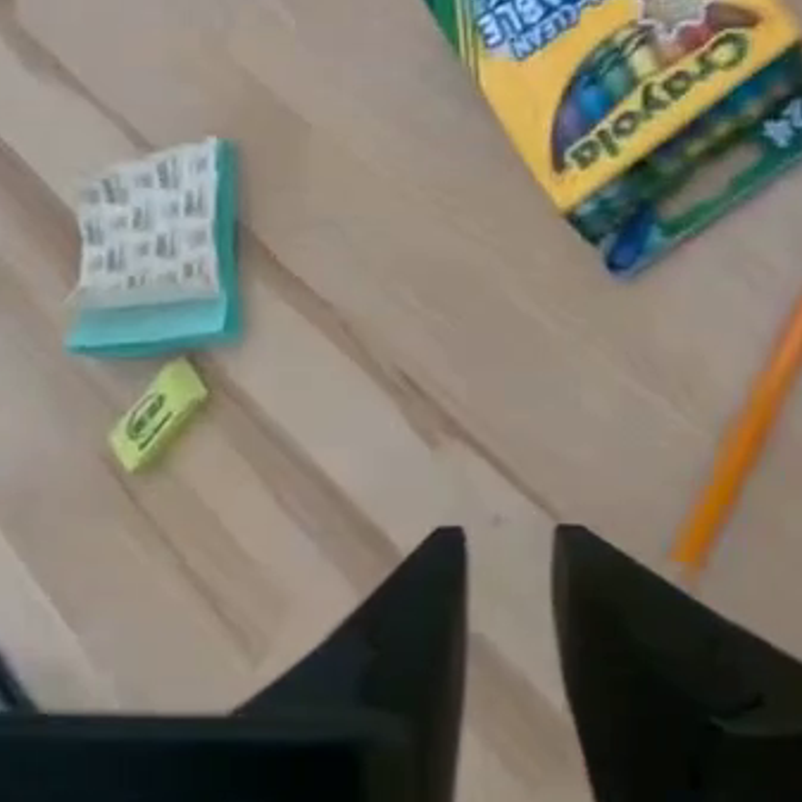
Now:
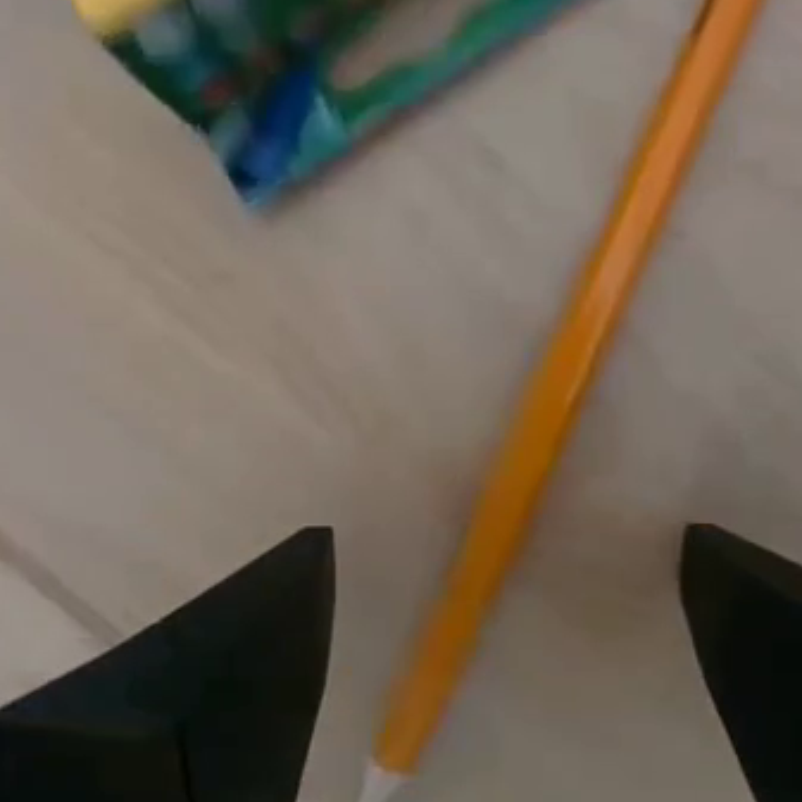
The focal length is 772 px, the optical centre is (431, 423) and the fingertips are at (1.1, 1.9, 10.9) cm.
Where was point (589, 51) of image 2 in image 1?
[800, 191]
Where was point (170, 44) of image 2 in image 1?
[588, 210]
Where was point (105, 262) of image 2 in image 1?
[541, 310]
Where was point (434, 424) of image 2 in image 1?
[712, 390]
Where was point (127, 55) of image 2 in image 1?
[571, 219]
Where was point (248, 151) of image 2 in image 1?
[616, 251]
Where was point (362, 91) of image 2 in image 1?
[679, 219]
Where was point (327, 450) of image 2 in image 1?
[657, 407]
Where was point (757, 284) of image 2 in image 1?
out of view
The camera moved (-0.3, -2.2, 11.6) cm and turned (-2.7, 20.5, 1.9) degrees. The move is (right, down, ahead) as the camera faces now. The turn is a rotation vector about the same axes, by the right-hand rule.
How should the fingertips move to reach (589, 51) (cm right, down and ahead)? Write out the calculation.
Same point in image 1: (800, 191)
Lens distortion: small
With the camera's turn undone = (800, 191) rotated by (2.7, -20.5, -1.9) degrees = (495, 167)
Shift in y = 167 − 51 = 116 px
Pixels from centre = 167 − 423 = -256 px
Depth = (focal length × move down − pixels from centre × move ahead) / shift = (772 × (-2.2) − (-256) × 11.6) / 116 = (-1698.4 − (-2969.6)) / 116 = 1271.2 / 116 = 11.0 cm
Right of the camera = (x − centre x) × depth / focal length = (589 − 431) × 11.0 / 772 = 2.3 cm
Down from the camera = (y − centre y) × depth / focal length = (51 − 423) × 11.0 / 772 = -5.3 cm
Offset = (right, down, depth) − fingertips = (2.3, -5.3, 11.0) − (1.1, 1.9, 10.9) = (1.2, -7.2, 0.1) cm
If I closed now, would that point be between the fingertips? no
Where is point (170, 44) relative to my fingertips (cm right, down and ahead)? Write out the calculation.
Same point in image 1: (588, 210)
Lens distortion: small
With the camera's turn undone = (588, 210) rotated by (2.7, -20.5, -1.9) degrees = (301, 171)
Shift in x = 301 − 170 = 131 px
Pixels from centre = 301 − 431 = -130 px
Depth = (focal length × move right − pixels from centre × move ahead) / shift = (772 × (-0.3) − (-130) × 11.6) / 131 = (-231.6 − (-1508)) / 131 = 1276.4 / 131 = 9.7 cm
Right of the camera = (x − centre x) × depth / focal length = (170 − 431) × 9.7 / 772 = -3.3 cm
Down from the camera = (y − centre y) × depth / focal length = (44 − 423) × 9.7 / 772 = -4.8 cm
Offset = (right, down, depth) − fingertips = (-3.3, -4.8, 9.7) − (1.1, 1.9, 10.9) = (-4.4, -6.7, -1.2) cm
If I closed now, would that point be between the fingertips? no
